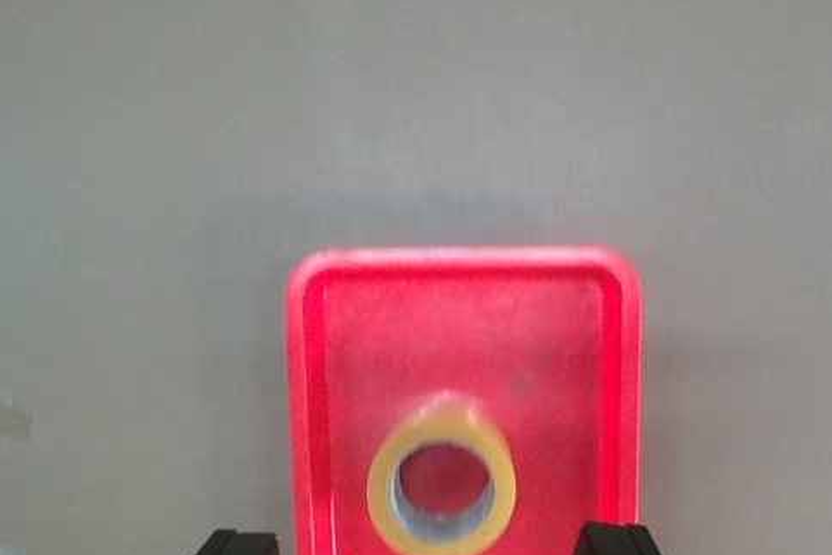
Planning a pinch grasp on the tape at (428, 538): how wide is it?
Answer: I'd say 11.6 centimeters.
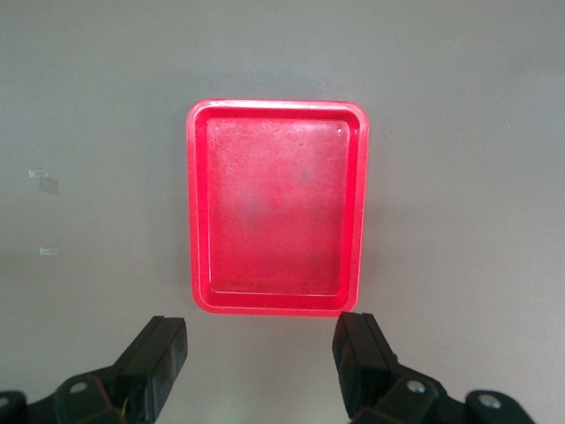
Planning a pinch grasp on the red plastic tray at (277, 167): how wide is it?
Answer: I'd say 26.3 centimeters.
